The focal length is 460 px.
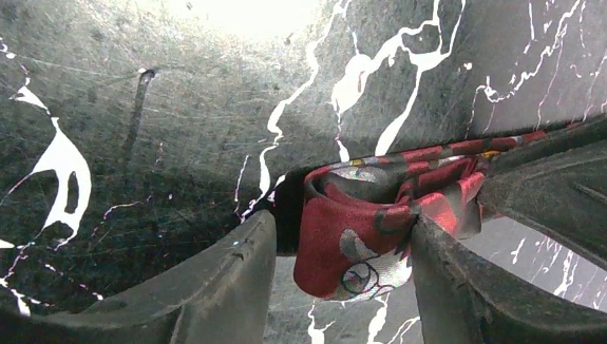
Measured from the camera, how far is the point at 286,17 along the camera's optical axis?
0.437 feet

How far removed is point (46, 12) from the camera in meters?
0.105

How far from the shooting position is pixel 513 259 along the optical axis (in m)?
0.249

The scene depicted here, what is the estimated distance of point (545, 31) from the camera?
7.72 inches

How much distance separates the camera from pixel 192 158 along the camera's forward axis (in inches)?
5.26

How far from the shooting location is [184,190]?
0.446ft

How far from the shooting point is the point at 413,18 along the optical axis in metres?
0.156

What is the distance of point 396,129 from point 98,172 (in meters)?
0.101

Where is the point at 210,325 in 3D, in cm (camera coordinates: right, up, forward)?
(-1.6, -2.7, 8.1)

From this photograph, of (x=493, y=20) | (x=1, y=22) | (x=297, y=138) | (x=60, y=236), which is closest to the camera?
(x=1, y=22)

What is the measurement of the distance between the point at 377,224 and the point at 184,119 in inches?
2.45

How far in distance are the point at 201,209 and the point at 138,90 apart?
4.0 cm

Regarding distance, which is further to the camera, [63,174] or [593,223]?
[593,223]

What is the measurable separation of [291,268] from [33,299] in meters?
0.078

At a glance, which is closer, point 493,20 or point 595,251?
point 595,251

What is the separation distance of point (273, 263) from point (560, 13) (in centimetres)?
17.0

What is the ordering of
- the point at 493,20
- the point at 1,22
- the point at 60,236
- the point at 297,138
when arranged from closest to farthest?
the point at 1,22, the point at 60,236, the point at 297,138, the point at 493,20

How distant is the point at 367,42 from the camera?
15.0cm

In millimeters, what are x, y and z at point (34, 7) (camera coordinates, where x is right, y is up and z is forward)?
(-58, 36, 104)

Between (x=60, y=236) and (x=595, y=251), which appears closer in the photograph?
(x=60, y=236)

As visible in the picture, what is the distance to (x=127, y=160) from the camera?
12.5cm

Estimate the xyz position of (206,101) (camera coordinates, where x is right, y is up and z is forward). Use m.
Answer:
(-0.027, 0.020, 0.130)

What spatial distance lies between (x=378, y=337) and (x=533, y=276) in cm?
12.5
